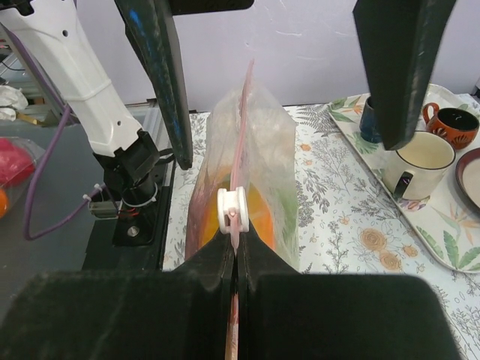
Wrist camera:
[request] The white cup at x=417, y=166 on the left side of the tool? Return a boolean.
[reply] False
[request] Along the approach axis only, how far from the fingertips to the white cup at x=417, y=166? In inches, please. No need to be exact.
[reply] Estimated 9 inches.
